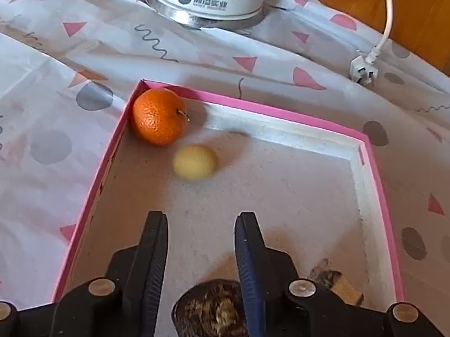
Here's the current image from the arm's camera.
Input: For my lab report, what is the width of the small tan fruit @ (194, 162)?
Output: The true width of the small tan fruit @ (194, 162) is 3.0 centimetres.
Input: Does the orange @ (159, 118) measure wider than 7.4 centimetres across? True or false?
Output: False.
Input: How far do you reckon the small tan fruit @ (194, 162) is from the orange @ (159, 118)?
Output: The distance of the small tan fruit @ (194, 162) from the orange @ (159, 118) is about 3.5 centimetres.
Input: How much distance separates the camera from the orange @ (159, 118)?
Output: The orange @ (159, 118) appears at a camera distance of 21.8 centimetres.
